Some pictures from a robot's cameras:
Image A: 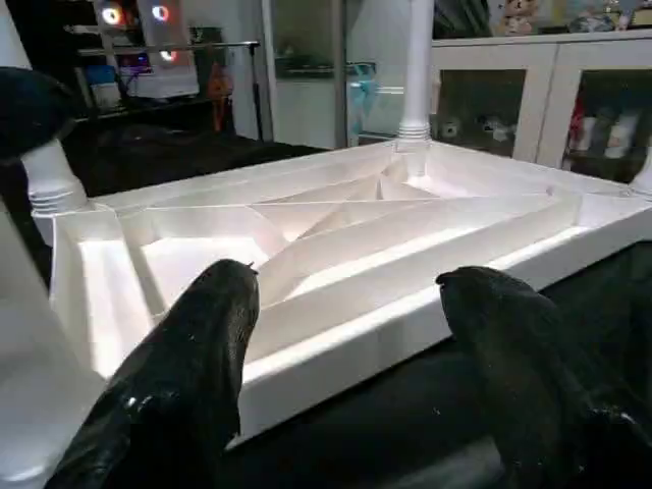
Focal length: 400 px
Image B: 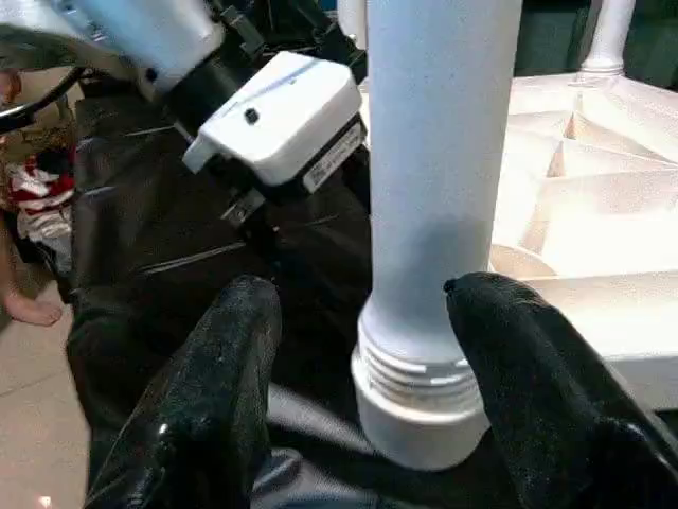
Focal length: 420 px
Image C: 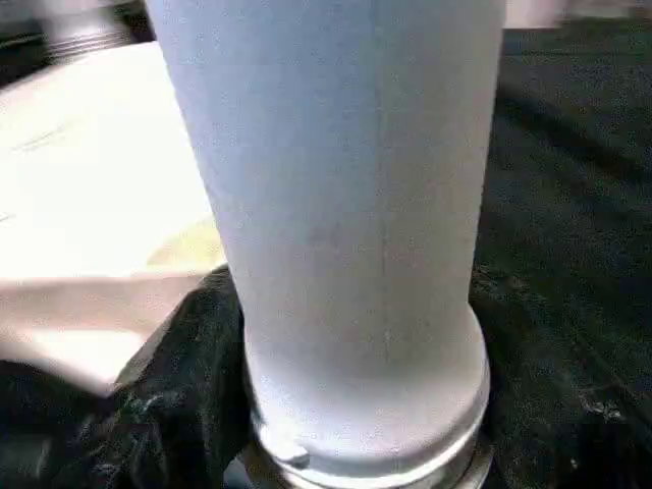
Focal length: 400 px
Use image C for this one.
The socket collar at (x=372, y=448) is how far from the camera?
approx. 72 millimeters
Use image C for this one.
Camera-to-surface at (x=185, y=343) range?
approx. 70 millimeters
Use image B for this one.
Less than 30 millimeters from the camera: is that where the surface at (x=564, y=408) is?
no
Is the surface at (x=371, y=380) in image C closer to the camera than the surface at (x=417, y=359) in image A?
yes
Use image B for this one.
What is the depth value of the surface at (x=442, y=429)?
approx. 158 millimeters
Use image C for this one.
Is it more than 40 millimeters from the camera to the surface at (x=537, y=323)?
yes
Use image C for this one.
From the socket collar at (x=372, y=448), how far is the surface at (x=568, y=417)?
approx. 33 millimeters
